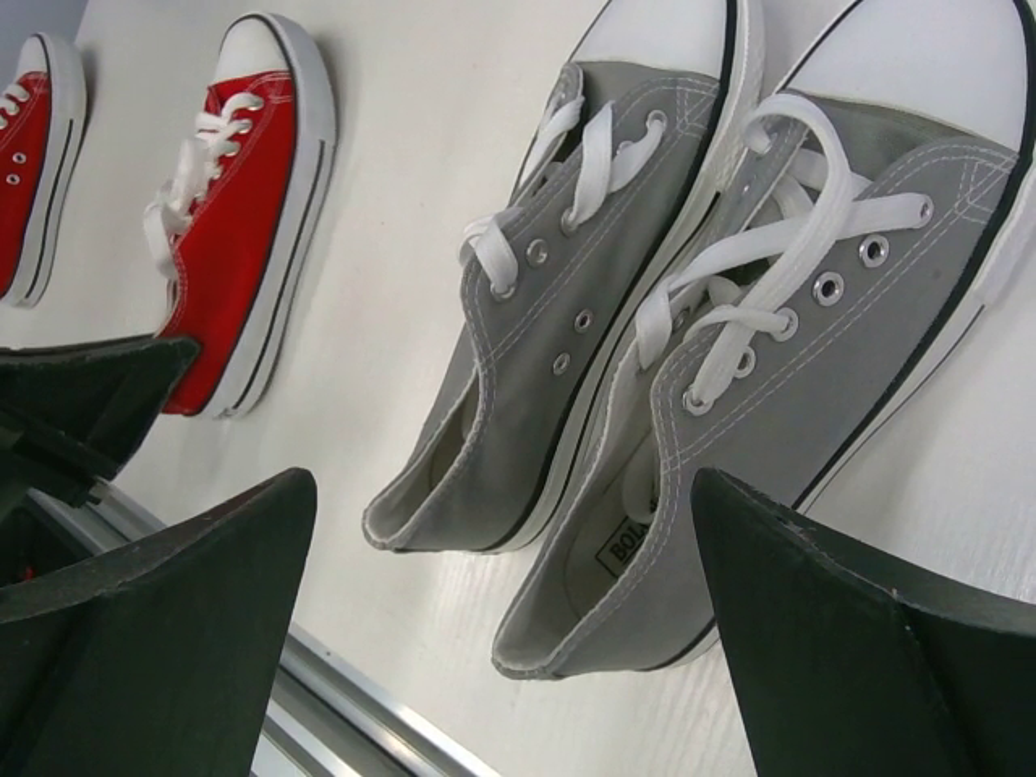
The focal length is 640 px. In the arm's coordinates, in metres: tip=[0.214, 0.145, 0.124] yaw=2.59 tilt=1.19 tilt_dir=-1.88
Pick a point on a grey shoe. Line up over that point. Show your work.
Grey shoe: at (656, 88)
Spot straight below the gripper: (599, 498)
Gap right in the image ≈ 0.027 m
Gap up in the image ≈ 0.139 m
Image right, in the arm's axes = (cos(yaw), sin(yaw)) = (cos(2.59), sin(2.59)) = (-0.852, 0.524)
Image up, in the arm's axes = (-sin(yaw), cos(yaw)) = (-0.524, -0.852)
Move = gap right · image right + gap up · image up = 0.027 · (-0.852, 0.524) + 0.139 · (-0.524, -0.852) = (-0.096, -0.104) m
Target = tip + move = (0.214, 0.145) + (-0.096, -0.104) = (0.118, 0.041) m
Length of the move = √((-0.096)² + (-0.104)²) = 0.142 m
Lined up to begin with (within 0.02 m)? 0.142 ≥ 0.02, so no
